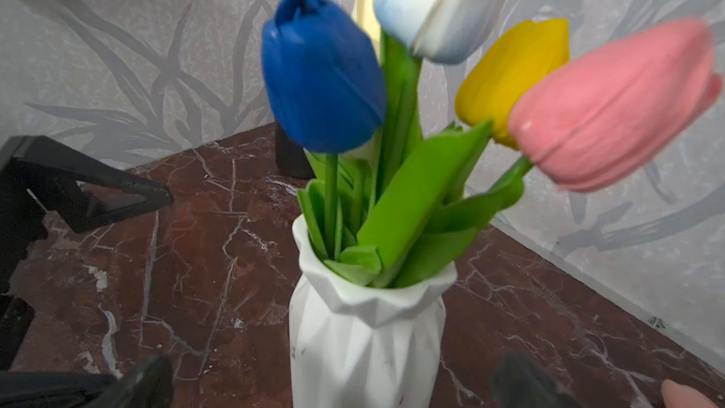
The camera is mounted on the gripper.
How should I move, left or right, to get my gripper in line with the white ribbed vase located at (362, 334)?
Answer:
right
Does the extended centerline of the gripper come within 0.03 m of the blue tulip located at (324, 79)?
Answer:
no
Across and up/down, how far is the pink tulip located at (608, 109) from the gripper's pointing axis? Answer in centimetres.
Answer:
right: 6.7 cm and up: 6.2 cm
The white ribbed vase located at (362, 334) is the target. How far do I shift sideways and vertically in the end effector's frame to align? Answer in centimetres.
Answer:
right: 1.4 cm and down: 3.5 cm
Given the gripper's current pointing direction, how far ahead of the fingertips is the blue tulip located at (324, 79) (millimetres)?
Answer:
~23 mm
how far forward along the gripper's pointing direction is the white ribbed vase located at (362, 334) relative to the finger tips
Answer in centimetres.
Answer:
~3.8 cm
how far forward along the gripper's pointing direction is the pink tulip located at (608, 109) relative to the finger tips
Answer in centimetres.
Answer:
~1.7 cm
